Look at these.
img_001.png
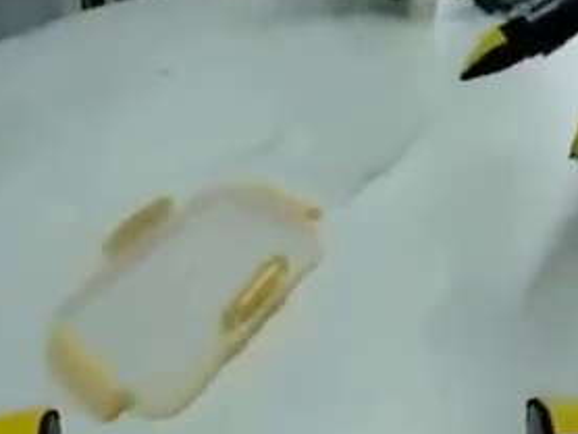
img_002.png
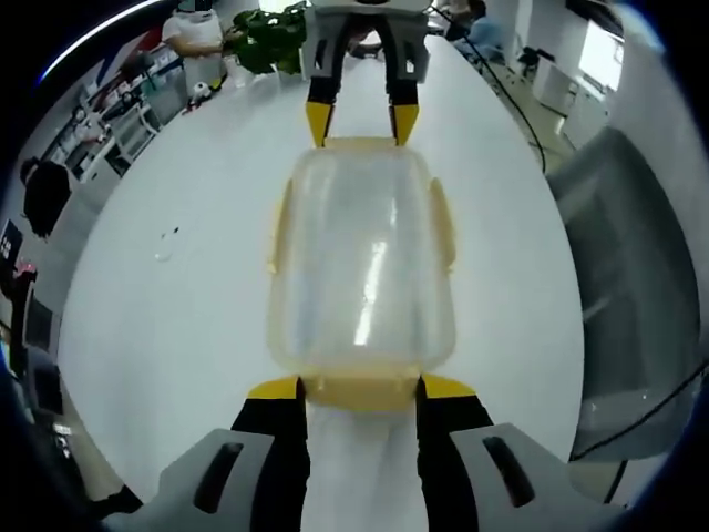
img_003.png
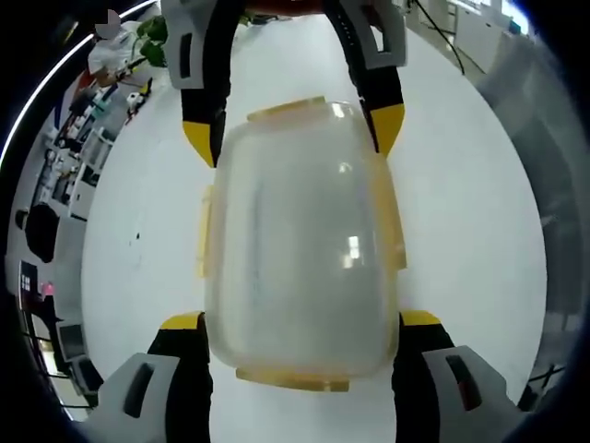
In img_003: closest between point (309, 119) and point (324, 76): point (309, 119)
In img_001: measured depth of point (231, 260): 29.3 centimeters
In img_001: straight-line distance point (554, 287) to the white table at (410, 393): 13.9 centimeters
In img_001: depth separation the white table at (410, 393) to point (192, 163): 16.5 centimeters
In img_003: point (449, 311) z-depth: 11.6 centimeters
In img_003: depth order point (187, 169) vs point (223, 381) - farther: point (187, 169)
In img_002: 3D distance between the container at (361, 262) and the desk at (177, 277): 25.5 centimeters
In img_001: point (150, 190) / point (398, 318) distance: 22.1 centimeters
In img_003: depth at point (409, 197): 15.2 centimeters
